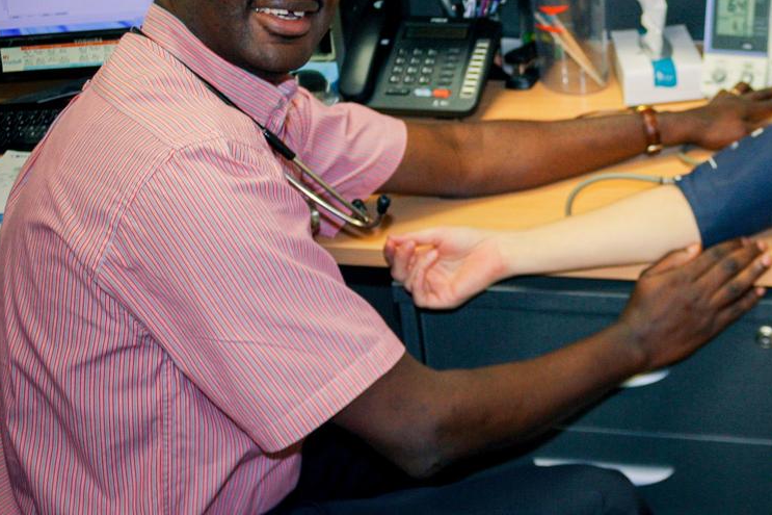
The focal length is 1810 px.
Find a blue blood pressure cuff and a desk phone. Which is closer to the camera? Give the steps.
Blue blood pressure cuff: pixel (764, 179), depth ~ 186.4 cm
Desk phone: pixel (419, 62), depth ~ 216.5 cm
Depths: 186.4 < 216.5
Closer to the camera: blue blood pressure cuff
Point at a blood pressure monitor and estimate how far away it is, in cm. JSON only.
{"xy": [753, 21], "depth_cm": 213.2}
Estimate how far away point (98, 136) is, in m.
1.57
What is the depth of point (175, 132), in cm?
156.2
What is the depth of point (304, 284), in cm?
157.6
